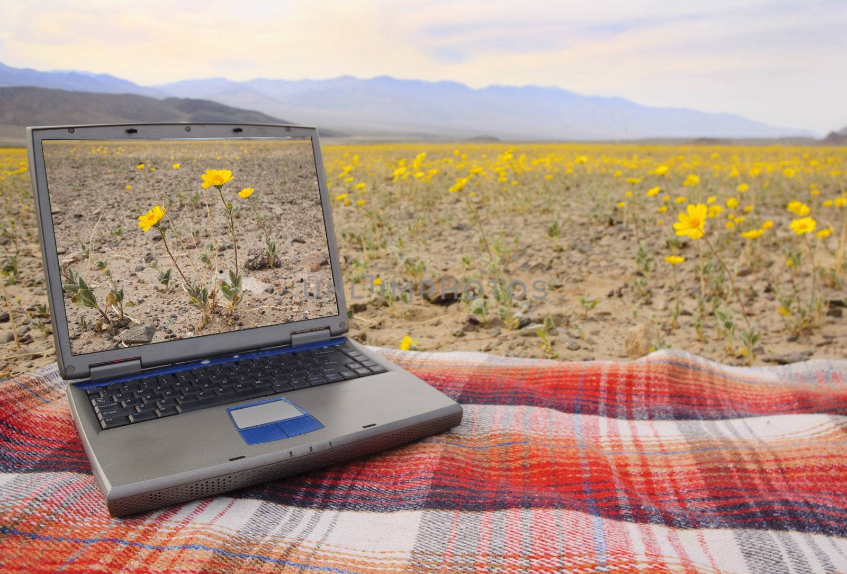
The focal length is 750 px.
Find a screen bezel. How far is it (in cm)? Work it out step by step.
Location: (190, 343)
Edge pixels: (37, 212), (345, 303)
Apparent size = √((345 − 37)² + (303 − 212)²) = 321 px
True size ≈ 31.8 cm
Depth = focal length × true size / apparent size = 750 × 31.8 / 321 = 74.3 cm
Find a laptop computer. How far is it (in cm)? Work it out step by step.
Location: (207, 310)
Edge pixels: (84, 127), (312, 469)
Apparent size = √((312 − 84)² + (469 − 127)²) = 411 px
True size ≈ 40.1 cm
Depth = focal length × true size / apparent size = 750 × 40.1 / 411 = 73.2 cm
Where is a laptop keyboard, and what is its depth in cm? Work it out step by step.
Location: (227, 384)
Edge pixels: (95, 406), (385, 368)
Apparent size = √((385 − 95)² + (406 − 368)²) = 292 px
True size ≈ 27.5 cm
Depth = focal length × true size / apparent size = 750 × 27.5 / 292 = 70.6 cm
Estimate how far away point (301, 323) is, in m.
0.812
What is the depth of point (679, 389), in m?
0.907
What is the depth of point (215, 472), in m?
0.581
